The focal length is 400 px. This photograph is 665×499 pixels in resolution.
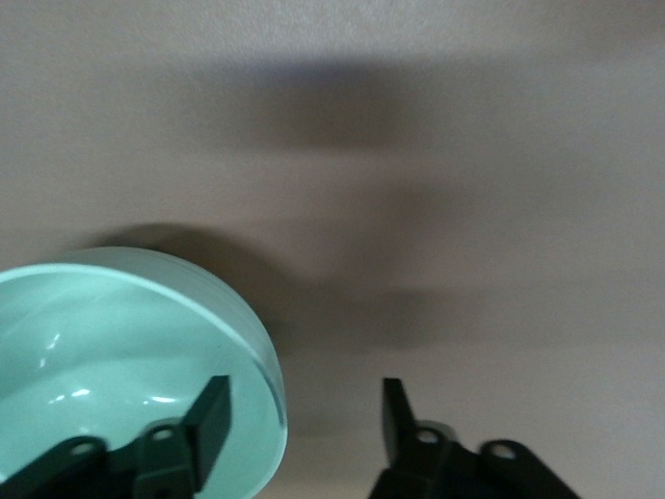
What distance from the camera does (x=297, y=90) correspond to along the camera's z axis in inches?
5.97

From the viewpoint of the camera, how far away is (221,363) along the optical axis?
0.193 m

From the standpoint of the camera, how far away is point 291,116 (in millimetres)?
156

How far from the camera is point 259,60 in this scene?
5.80 inches

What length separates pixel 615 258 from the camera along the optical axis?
0.181 m

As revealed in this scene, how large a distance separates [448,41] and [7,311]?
198 millimetres

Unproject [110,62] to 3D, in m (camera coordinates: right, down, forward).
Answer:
(-0.083, -0.070, 0.148)

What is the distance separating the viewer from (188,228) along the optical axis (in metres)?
0.175

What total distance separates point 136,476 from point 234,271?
9.6cm

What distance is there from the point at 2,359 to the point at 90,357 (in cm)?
3.2

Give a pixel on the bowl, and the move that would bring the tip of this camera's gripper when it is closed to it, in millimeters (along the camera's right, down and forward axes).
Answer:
[104, 353], offset (-98, -11, 24)

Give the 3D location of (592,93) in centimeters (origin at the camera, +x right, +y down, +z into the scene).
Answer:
(9.8, -6.0, 15.1)

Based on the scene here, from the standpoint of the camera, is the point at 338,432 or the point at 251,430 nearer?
the point at 251,430

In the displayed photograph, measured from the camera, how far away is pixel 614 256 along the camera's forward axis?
0.180 metres

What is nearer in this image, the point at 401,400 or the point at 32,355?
the point at 401,400

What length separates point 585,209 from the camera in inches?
6.74

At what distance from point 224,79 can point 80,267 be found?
0.083 meters
